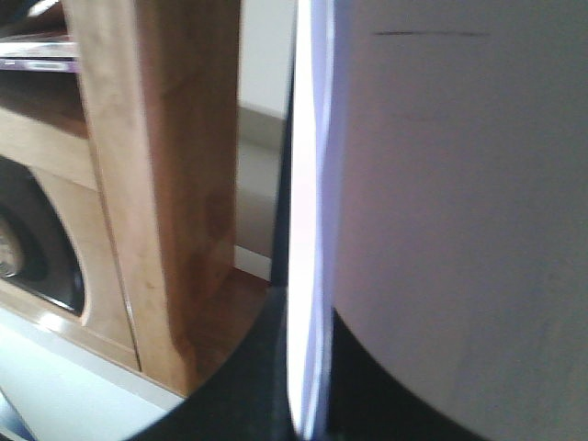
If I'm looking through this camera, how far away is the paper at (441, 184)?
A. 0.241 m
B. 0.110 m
A. 0.241 m
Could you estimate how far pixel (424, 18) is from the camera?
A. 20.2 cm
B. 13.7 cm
A. 20.2 cm
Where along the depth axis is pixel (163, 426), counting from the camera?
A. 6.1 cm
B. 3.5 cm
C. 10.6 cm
A. 6.1 cm
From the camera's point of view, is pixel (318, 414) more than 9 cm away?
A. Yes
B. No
B. No
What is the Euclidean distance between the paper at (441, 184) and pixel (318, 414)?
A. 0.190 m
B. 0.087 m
A. 0.190 m
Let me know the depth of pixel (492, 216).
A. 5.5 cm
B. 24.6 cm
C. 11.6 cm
B. 24.6 cm
